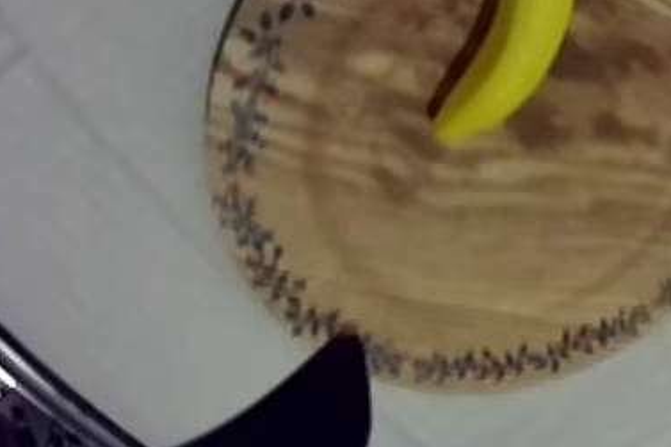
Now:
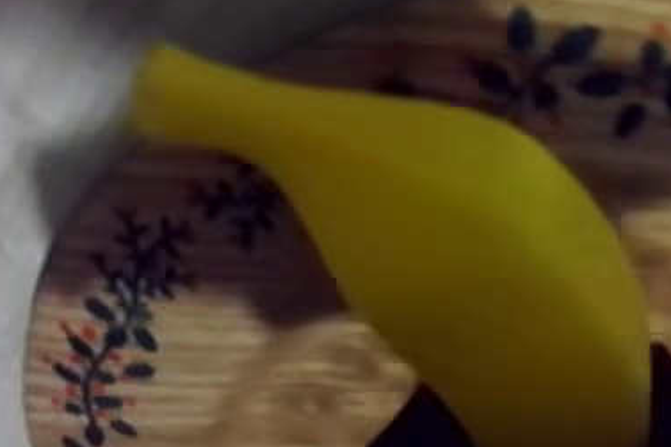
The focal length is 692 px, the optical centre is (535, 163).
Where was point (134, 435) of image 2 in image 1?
[311, 16]
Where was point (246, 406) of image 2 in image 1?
[380, 13]
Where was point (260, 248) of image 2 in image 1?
out of view
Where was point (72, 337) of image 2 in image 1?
out of view
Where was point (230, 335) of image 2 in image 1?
out of view
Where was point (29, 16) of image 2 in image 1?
out of view
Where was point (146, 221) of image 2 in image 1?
out of view
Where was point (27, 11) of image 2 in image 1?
out of view
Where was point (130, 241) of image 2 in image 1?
out of view
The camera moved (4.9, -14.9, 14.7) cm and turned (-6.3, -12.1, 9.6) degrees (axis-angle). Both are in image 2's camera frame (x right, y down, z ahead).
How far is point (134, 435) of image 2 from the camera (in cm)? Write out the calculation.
Same point in image 1: (311, 16)
Lens distortion: too large to triangulate
Depth by eye: about 14.0 cm
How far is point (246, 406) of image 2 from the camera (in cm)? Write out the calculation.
Same point in image 1: (380, 13)
Lens distortion: too large to triangulate
Depth by eye: about 14.4 cm
